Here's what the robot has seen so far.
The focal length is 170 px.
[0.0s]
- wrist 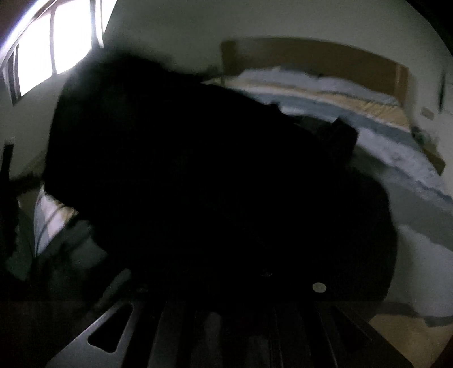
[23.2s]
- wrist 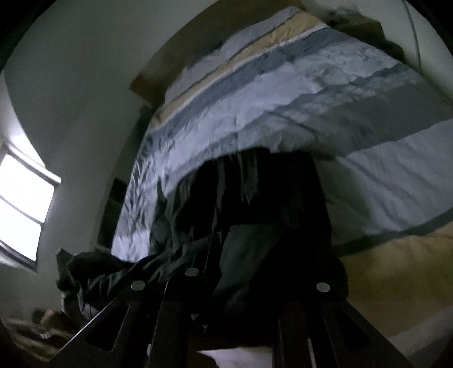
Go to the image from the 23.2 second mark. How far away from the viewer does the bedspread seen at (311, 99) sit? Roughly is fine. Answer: 0.43 m
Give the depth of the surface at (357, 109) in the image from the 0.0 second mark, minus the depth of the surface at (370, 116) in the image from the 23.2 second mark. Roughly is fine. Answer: 0.55 m
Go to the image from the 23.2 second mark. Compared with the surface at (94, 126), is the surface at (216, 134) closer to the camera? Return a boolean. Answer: true
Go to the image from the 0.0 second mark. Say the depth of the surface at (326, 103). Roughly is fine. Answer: 0.88 m
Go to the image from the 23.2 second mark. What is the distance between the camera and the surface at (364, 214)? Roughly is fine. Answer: 0.24 m
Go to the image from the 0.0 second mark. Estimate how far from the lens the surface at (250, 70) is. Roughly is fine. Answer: 1.35 m
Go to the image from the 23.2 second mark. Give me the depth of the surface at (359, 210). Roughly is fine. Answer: 0.25 m
